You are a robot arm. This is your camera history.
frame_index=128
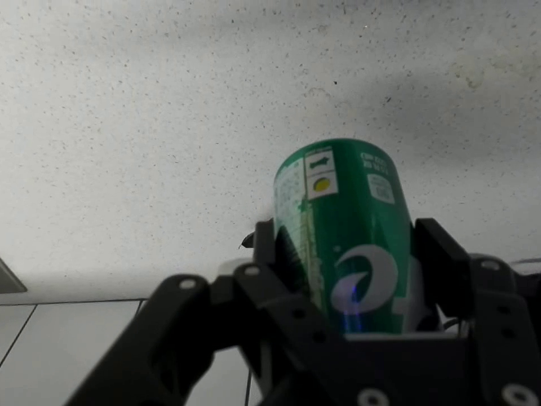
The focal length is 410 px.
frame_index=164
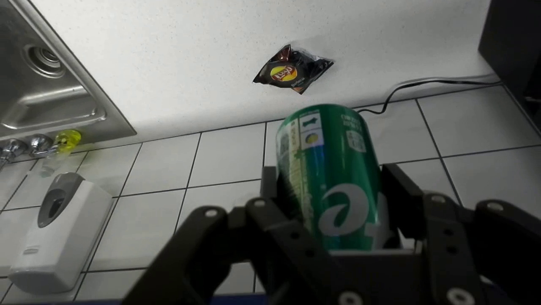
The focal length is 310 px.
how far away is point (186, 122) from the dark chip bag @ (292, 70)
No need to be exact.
378 millimeters
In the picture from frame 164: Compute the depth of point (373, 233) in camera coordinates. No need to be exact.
132 millimeters
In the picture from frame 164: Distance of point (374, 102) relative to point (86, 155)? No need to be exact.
903 millimeters
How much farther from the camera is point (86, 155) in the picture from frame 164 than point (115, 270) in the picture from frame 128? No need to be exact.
358 millimeters
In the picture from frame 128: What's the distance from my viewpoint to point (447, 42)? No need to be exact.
366 millimeters
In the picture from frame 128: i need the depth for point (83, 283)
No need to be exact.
673 millimeters
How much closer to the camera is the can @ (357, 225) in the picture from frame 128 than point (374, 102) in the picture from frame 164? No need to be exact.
683 millimeters
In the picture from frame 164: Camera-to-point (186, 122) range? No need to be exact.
903 millimeters
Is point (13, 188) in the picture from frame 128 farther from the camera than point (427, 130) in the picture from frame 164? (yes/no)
No
